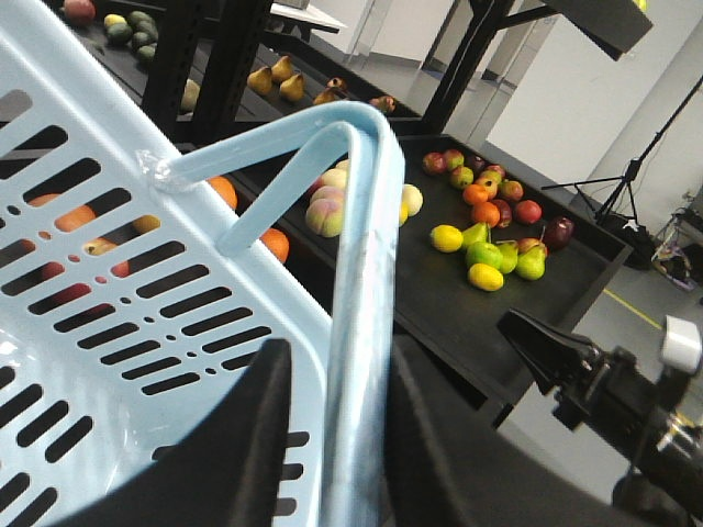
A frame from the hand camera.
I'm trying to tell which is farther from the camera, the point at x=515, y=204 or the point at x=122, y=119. point at x=515, y=204
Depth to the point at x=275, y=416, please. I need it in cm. 9.3
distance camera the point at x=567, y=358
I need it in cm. 46.9
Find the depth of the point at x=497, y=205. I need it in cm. 153.6
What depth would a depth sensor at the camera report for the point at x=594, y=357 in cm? 47.0
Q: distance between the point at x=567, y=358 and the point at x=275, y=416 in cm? 43.5
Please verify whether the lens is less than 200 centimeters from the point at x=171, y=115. Yes
